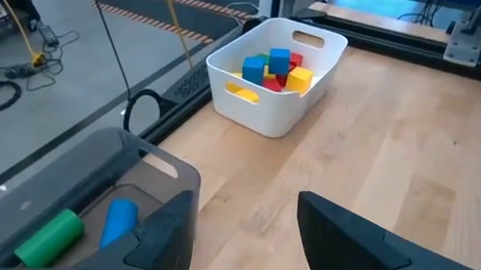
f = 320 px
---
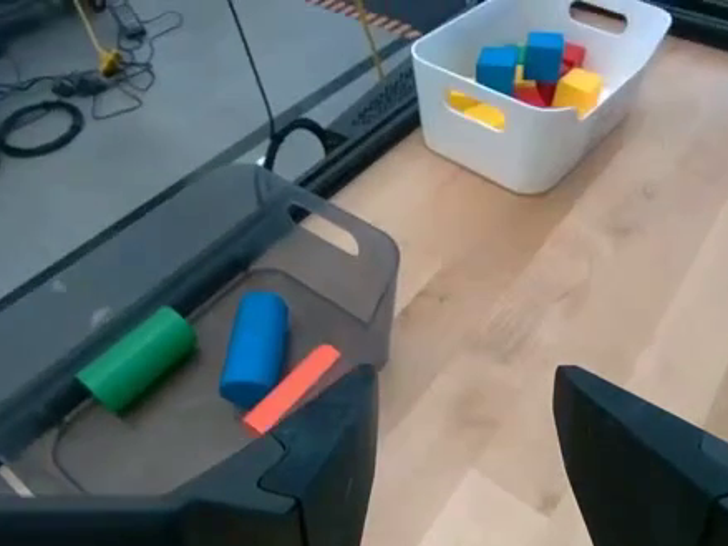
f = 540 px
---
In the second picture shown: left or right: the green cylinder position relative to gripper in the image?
Left.
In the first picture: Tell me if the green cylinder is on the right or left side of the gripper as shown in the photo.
Left.
